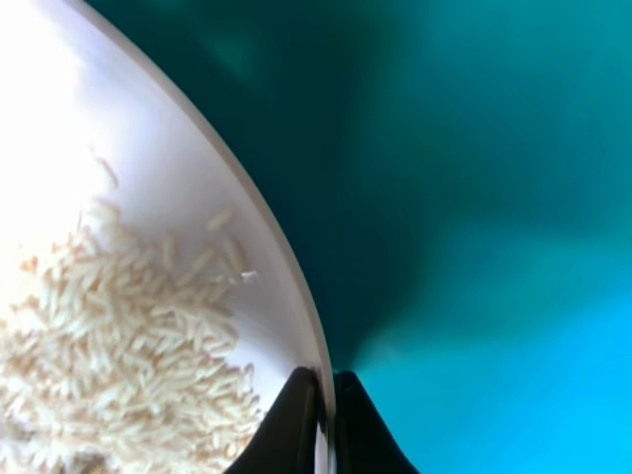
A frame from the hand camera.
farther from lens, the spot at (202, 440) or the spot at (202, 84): the spot at (202, 440)
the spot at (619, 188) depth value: 0.081 m
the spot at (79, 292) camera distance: 0.086 m
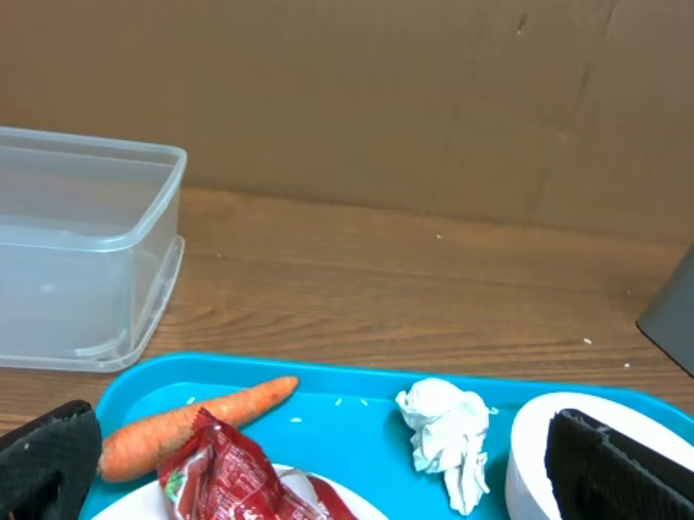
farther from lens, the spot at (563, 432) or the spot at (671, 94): the spot at (671, 94)
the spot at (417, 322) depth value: 0.421 m
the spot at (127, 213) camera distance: 0.417 m
